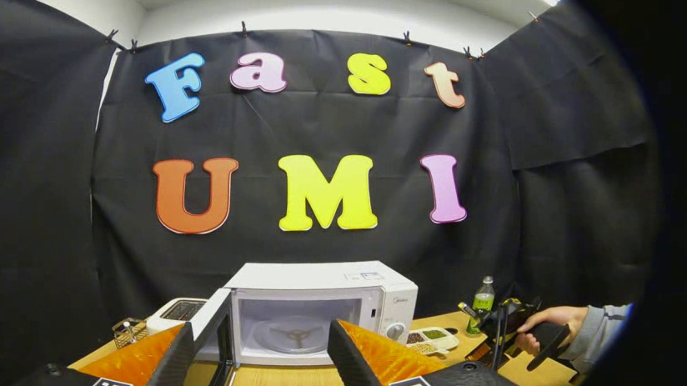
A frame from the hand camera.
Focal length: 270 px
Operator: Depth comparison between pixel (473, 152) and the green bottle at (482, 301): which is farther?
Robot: pixel (473, 152)
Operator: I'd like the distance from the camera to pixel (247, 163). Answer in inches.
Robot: 34.2
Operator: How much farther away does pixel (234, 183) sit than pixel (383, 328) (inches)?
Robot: 14.2
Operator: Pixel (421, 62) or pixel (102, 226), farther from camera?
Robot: pixel (421, 62)
